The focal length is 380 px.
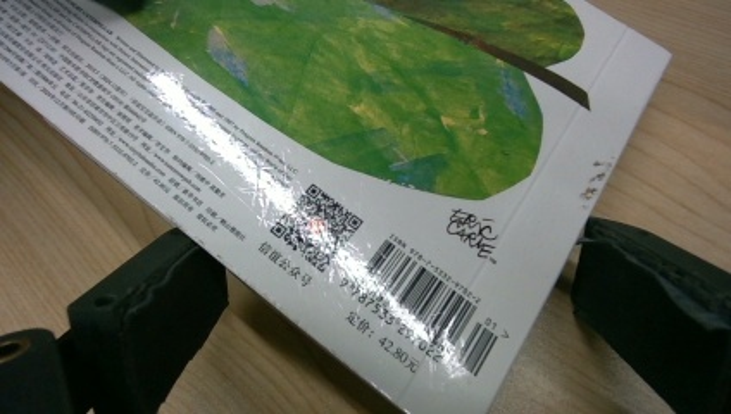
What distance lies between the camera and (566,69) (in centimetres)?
10.8

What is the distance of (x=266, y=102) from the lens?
0.098m

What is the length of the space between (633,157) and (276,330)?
0.115 m

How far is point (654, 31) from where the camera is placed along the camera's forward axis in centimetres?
13.6

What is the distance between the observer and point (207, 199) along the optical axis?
8.8 cm

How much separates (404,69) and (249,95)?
43mm

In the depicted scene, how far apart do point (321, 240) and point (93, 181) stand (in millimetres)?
95

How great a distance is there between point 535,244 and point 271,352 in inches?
2.76

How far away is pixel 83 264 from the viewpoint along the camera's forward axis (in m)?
0.113

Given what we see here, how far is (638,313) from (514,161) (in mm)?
43

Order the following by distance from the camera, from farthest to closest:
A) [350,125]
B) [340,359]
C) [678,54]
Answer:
[678,54]
[350,125]
[340,359]

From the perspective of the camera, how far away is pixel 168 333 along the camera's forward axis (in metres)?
0.066

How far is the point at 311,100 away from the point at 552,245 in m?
0.068

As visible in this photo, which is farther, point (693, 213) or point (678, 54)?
point (678, 54)

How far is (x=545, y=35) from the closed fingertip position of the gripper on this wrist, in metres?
0.077

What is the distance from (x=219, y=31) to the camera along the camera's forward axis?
0.346ft

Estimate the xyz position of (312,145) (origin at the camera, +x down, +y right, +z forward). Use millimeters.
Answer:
(-16, -13, 94)

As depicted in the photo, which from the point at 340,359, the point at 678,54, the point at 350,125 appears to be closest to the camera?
the point at 340,359

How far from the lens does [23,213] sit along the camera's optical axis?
0.410 feet

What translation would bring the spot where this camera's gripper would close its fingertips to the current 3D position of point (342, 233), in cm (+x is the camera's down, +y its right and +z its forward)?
(-0.2, -1.4, -2.6)

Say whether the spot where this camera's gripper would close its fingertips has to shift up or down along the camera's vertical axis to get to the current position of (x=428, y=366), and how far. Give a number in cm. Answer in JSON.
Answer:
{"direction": "down", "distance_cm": 2.4}

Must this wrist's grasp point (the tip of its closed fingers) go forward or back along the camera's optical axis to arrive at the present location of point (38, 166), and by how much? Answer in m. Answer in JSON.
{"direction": "forward", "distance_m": 0.022}

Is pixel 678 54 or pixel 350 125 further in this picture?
pixel 678 54

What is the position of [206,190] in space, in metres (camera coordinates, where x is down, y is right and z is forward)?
(-0.004, -0.037, 0.089)

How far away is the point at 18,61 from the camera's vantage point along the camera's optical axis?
0.326ft

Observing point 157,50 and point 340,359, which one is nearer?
point 340,359

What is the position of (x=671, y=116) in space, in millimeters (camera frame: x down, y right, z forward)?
(-29, 97, 117)
